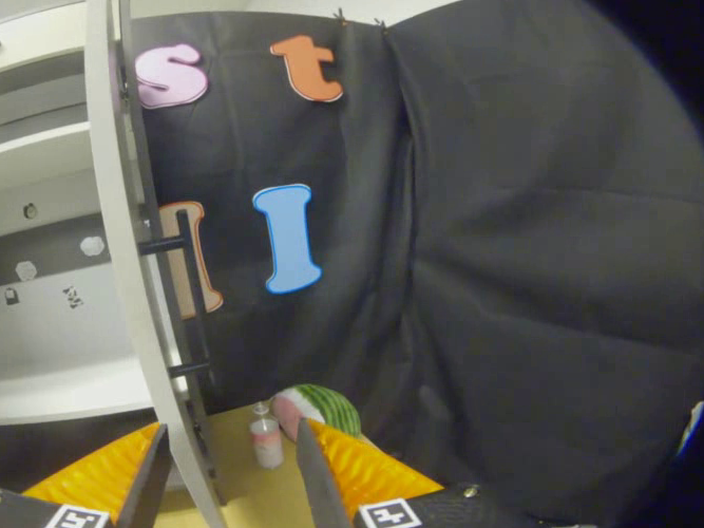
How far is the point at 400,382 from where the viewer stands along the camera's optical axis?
0.915 m

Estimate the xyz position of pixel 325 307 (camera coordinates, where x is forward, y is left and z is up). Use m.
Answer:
(0.780, 0.059, -0.114)

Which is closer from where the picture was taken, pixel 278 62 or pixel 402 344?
pixel 278 62

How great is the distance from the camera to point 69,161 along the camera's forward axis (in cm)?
37.8

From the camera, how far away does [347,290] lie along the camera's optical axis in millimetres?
798

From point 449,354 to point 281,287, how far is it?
436 mm

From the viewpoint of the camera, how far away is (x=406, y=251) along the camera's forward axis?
0.853 metres

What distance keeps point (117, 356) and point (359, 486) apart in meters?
0.671

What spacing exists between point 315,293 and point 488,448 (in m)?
0.627

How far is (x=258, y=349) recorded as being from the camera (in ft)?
2.383

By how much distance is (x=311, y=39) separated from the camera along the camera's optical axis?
0.717m

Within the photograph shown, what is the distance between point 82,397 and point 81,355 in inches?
7.46

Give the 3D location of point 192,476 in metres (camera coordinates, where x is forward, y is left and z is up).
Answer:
(0.168, 0.093, -0.164)

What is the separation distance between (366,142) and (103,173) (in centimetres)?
73.0

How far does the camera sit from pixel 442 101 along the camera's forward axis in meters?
0.717

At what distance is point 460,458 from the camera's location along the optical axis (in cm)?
76.3

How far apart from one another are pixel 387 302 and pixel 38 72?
2.970 feet

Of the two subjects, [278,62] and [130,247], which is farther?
[278,62]

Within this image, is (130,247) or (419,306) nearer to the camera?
(130,247)

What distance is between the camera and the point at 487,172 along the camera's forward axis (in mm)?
657

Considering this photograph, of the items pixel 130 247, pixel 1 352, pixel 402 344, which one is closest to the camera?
pixel 130 247

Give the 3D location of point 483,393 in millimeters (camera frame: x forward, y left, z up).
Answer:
(701, -331, -315)

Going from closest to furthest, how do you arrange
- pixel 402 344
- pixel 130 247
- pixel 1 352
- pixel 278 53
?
pixel 130 247 → pixel 1 352 → pixel 278 53 → pixel 402 344
